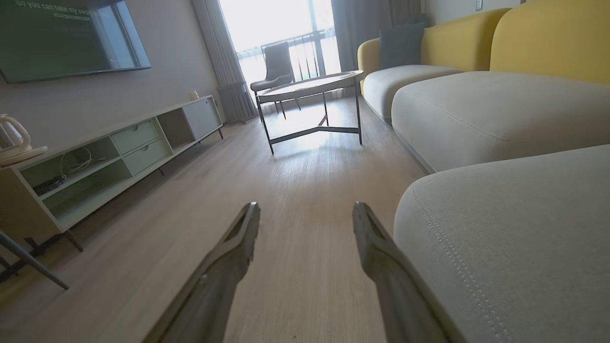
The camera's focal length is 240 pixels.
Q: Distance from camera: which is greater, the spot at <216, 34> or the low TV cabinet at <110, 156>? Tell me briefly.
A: The spot at <216, 34> sits farther back.
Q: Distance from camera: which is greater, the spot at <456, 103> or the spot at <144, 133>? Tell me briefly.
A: The spot at <144, 133> sits farther back.
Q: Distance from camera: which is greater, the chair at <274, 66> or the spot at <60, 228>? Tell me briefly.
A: The chair at <274, 66> sits farther back.
